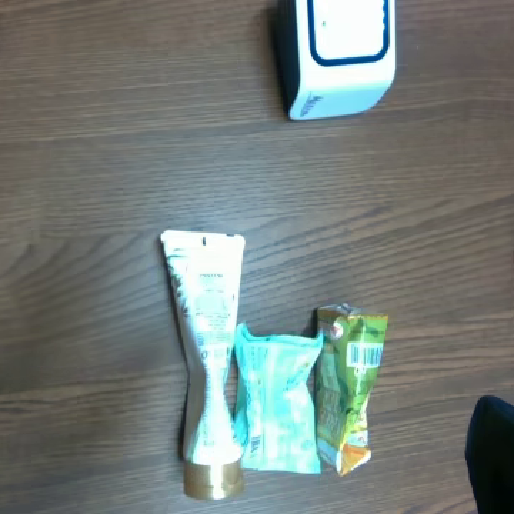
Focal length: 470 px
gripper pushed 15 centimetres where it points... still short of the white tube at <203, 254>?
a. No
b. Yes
b
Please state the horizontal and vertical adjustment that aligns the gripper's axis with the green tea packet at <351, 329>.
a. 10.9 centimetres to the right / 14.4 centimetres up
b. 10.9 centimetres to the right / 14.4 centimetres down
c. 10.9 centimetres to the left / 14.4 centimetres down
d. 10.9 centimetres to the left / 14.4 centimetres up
b
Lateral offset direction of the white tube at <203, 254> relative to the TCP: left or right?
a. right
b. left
b
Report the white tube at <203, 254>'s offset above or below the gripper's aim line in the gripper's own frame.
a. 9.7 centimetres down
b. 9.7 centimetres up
a
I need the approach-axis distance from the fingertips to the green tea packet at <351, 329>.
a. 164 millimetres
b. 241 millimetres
b
